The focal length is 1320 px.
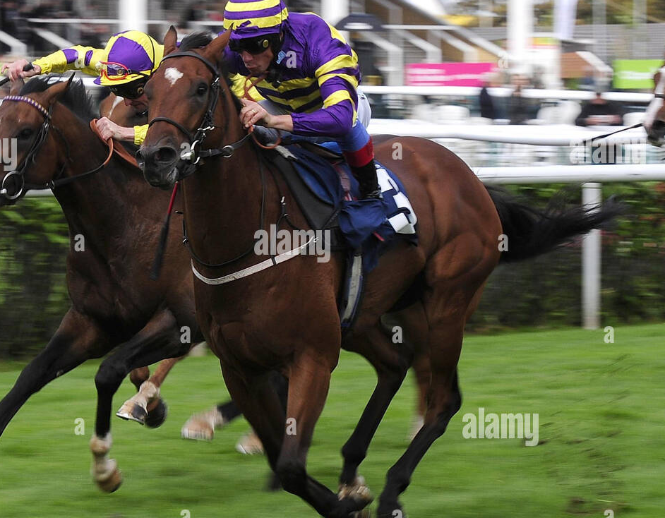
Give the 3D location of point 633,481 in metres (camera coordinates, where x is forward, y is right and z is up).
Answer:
(4.86, 1.10, -0.82)

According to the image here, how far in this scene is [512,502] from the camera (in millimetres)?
4616

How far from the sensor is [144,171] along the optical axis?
136 inches

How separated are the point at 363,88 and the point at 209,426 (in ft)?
25.0

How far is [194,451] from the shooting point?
18.1 feet

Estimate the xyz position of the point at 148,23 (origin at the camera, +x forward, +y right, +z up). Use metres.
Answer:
(17.06, -2.38, 3.05)

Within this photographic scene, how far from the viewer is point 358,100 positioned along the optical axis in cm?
449

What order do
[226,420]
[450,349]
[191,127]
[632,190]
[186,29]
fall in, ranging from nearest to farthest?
[191,127], [450,349], [226,420], [632,190], [186,29]

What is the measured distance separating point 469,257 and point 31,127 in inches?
64.8

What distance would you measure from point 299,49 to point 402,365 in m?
1.48

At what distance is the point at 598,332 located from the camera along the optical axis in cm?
813

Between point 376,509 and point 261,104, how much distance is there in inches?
57.1

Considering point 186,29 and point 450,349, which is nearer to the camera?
point 450,349

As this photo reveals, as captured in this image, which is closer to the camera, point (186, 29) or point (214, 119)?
point (214, 119)

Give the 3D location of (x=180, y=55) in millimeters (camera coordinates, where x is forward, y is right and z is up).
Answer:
(3704, -428, 572)

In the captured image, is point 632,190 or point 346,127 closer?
point 346,127

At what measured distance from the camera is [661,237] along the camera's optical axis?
8603 millimetres

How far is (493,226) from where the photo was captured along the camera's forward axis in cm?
500

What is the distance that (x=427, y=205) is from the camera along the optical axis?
472 centimetres

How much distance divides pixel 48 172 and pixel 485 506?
1.95m

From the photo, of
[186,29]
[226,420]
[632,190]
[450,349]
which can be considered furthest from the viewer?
[186,29]

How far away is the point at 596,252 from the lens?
322 inches

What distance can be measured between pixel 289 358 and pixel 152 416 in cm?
152
